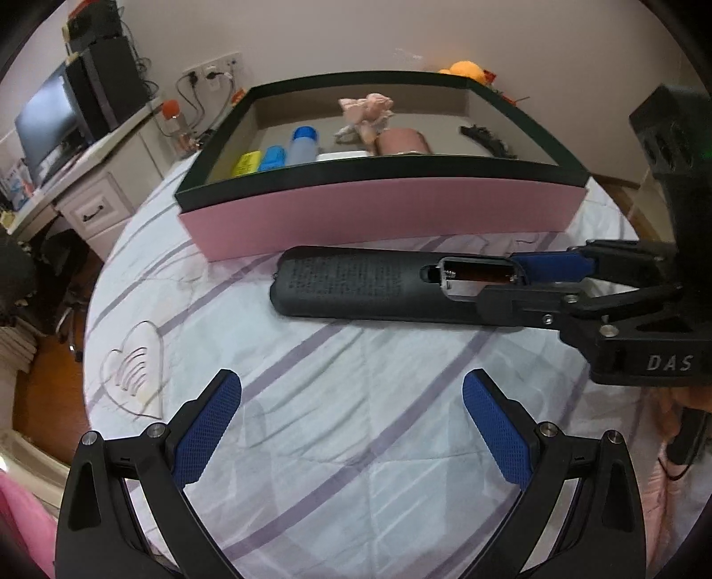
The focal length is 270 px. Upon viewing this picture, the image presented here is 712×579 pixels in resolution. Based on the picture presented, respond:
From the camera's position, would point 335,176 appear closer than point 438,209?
Yes

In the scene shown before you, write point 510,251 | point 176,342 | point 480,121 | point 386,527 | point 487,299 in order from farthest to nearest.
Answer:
1. point 480,121
2. point 510,251
3. point 176,342
4. point 487,299
5. point 386,527

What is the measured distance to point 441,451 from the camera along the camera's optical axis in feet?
0.337

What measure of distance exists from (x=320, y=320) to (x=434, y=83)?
0.326 metres

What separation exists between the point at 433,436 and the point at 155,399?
14.9cm

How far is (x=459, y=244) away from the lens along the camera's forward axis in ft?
0.548

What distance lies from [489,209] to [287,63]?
1.101m

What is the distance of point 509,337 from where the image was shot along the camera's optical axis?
0.130 meters

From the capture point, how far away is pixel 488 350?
5.02 inches

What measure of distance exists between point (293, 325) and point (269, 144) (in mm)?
218

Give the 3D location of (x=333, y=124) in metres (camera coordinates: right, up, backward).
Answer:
(-0.018, 0.194, -0.272)

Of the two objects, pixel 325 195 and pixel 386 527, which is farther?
pixel 325 195

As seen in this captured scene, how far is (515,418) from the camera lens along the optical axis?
6.9 centimetres

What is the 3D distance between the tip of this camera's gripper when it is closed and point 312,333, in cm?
2.5

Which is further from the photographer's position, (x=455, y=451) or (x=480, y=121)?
(x=480, y=121)

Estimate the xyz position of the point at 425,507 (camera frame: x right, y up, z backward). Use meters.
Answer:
(0.033, -0.092, -0.088)

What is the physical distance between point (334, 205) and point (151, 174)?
3.249ft

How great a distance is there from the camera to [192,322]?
5.73 inches

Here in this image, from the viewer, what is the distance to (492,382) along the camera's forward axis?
0.301 ft

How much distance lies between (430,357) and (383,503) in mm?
73

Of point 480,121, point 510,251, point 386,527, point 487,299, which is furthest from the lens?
point 480,121

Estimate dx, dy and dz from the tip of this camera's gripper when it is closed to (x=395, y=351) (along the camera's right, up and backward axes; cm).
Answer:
(2.3, 0.6, -0.1)

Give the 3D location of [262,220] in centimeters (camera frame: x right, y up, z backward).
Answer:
(-5.1, 4.3, -15.2)

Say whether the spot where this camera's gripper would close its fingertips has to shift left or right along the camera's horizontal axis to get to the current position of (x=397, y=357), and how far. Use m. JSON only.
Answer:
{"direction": "right", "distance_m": 0.023}

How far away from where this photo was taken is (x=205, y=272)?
0.168 metres

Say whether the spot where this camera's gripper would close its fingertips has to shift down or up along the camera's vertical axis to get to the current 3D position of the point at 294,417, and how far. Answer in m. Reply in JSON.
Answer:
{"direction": "down", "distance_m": 0.022}

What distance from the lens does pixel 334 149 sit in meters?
0.235
